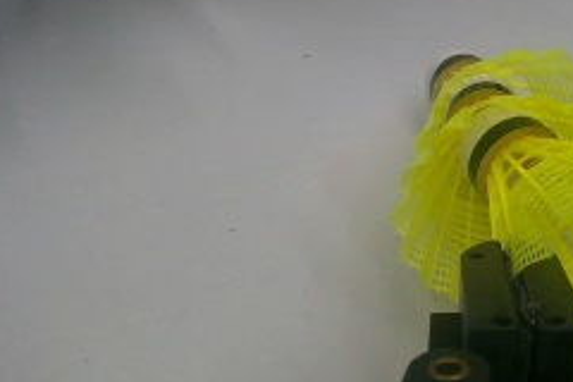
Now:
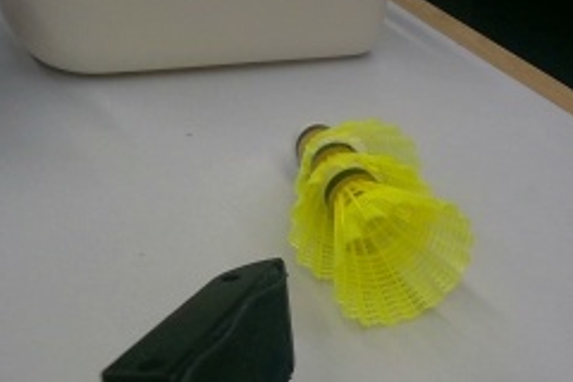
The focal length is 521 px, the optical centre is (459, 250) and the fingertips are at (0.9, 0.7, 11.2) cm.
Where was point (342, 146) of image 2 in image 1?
[496, 88]
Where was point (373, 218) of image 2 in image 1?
[565, 203]
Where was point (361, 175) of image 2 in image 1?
[531, 128]
